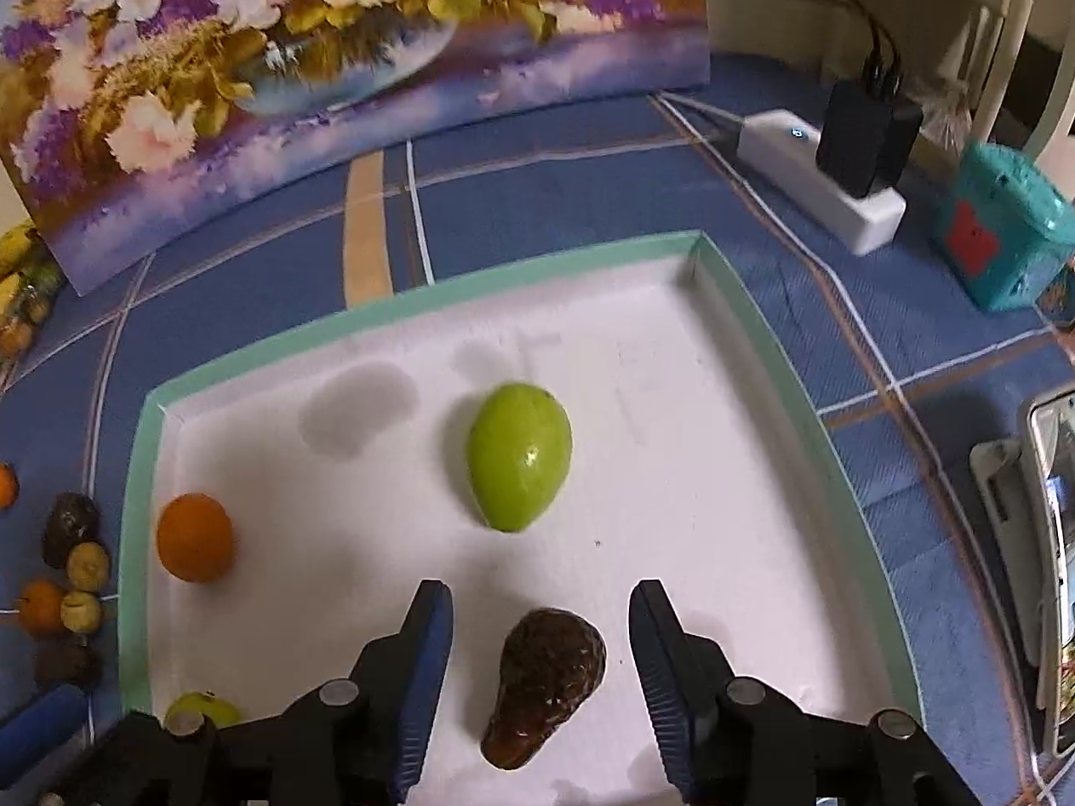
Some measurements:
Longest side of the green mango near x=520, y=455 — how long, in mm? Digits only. 52
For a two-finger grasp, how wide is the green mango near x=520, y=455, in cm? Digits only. 3.7
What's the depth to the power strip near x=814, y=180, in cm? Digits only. 24.2
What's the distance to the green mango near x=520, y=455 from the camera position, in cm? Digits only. 17.3
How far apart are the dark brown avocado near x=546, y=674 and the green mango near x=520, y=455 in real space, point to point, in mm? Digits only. 71
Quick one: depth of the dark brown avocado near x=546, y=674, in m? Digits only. 0.145
